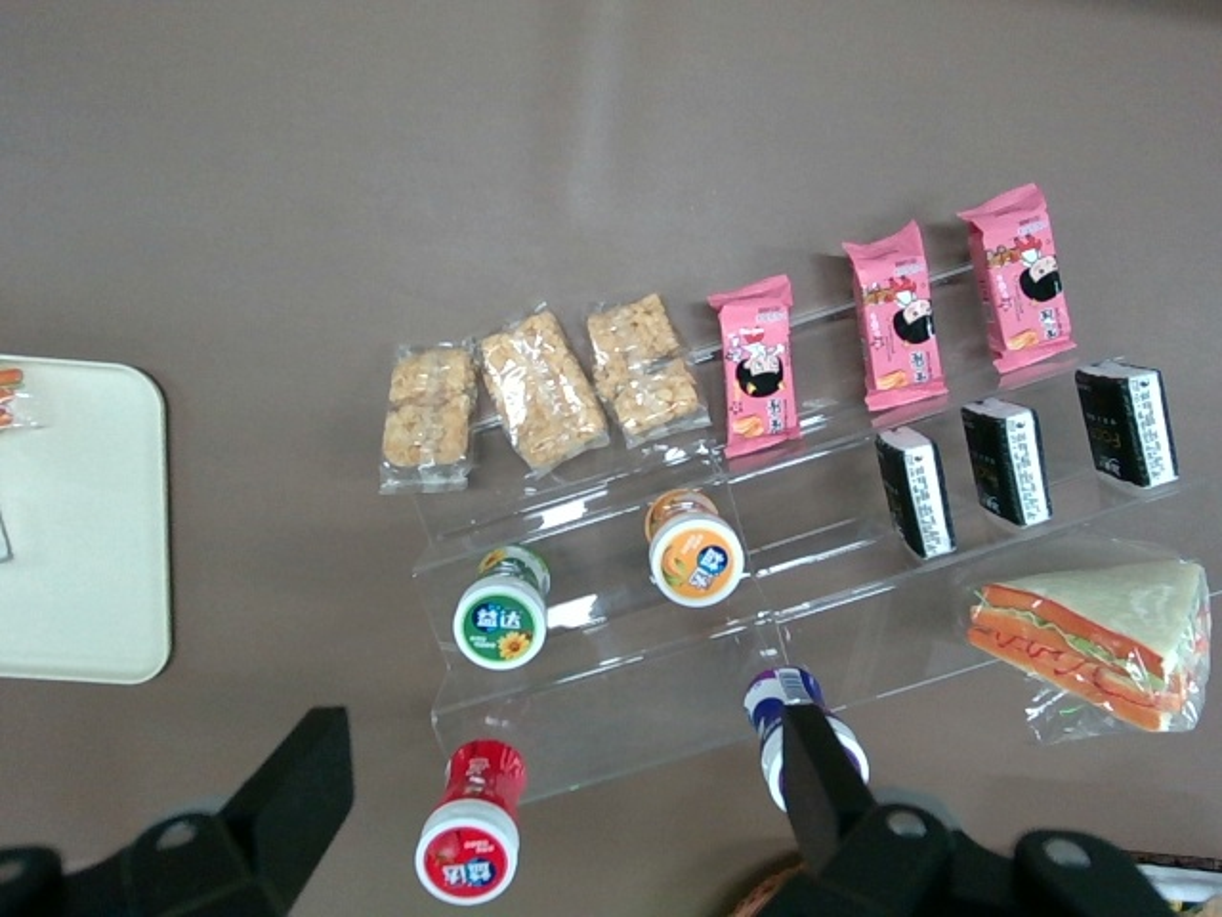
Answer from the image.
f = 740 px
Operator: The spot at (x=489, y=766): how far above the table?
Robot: 6.9 inches
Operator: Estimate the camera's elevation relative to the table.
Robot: 23.0 inches
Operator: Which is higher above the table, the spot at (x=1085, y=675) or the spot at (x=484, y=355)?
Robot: the spot at (x=1085, y=675)
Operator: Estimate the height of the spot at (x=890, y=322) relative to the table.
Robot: 2.7 inches
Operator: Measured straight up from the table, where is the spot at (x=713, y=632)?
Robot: 0.7 inches
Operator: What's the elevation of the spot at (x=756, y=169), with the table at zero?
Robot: 0.0 inches
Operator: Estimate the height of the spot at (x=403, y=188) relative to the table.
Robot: 0.0 inches
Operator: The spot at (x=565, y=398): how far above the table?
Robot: 1.8 inches
